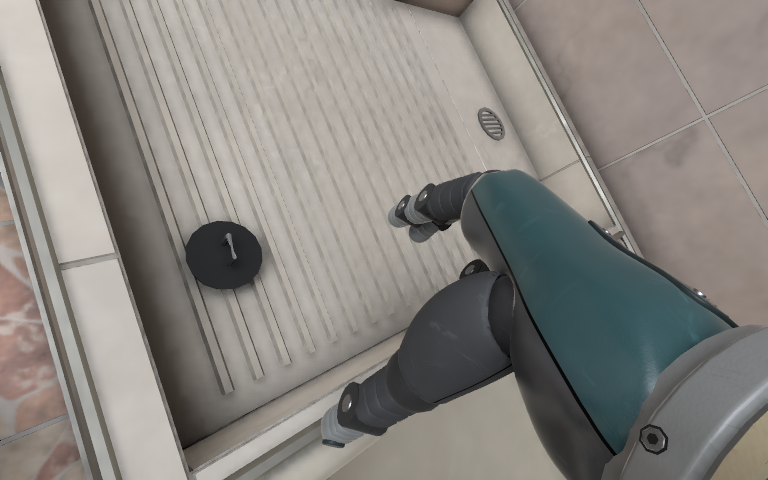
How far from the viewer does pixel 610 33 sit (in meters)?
0.521

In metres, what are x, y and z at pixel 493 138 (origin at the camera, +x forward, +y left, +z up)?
(0.568, -0.171, 0.158)

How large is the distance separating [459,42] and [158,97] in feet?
1.647

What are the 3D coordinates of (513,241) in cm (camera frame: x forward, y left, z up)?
(10.1, -3.6, 0.0)

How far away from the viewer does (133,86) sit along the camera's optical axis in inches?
11.36

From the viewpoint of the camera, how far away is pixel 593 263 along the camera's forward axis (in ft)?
0.267

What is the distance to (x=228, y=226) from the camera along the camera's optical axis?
10.99 inches

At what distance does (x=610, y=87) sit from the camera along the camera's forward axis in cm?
53.6

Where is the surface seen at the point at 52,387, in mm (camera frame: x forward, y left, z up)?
(769, 700, -311)

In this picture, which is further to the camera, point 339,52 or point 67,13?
point 339,52

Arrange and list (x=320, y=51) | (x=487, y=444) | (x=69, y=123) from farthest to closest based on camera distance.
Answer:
(x=487, y=444) > (x=320, y=51) > (x=69, y=123)

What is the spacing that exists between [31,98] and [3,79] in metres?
0.013

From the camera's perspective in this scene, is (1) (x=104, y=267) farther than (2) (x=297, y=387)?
No

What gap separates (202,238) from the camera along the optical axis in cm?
26.6

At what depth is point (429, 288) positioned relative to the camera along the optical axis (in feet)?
1.270

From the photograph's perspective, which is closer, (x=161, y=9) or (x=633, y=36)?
(x=161, y=9)

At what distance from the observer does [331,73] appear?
0.419 meters

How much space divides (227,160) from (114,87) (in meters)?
0.094

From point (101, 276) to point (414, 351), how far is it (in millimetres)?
160

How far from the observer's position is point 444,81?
54.9 cm

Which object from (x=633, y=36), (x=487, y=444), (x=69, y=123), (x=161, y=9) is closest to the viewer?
(x=69, y=123)

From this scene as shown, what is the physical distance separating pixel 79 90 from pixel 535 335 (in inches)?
13.45

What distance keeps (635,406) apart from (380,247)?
311 millimetres
